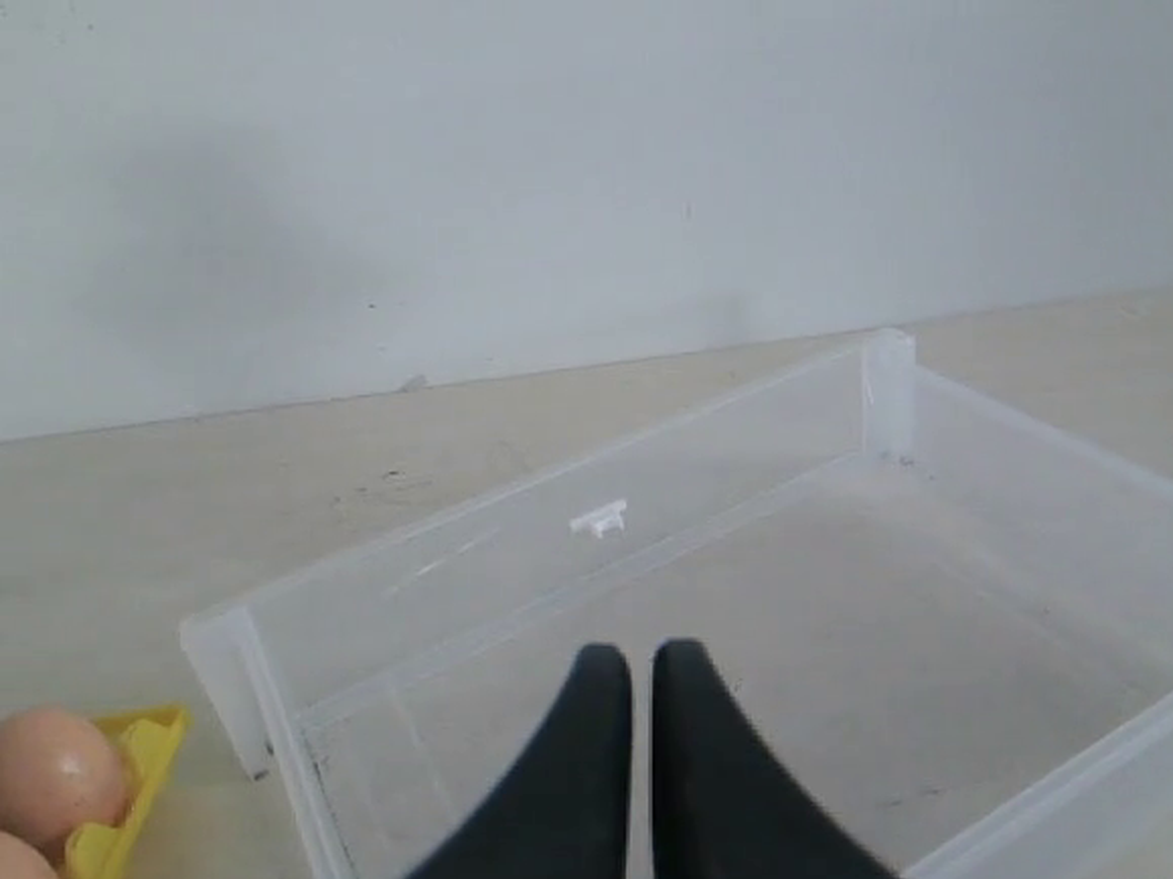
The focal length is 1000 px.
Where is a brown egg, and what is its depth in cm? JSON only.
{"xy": [65, 780], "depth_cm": 33.4}
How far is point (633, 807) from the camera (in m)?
0.106
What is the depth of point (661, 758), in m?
0.093
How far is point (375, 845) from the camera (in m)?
0.360
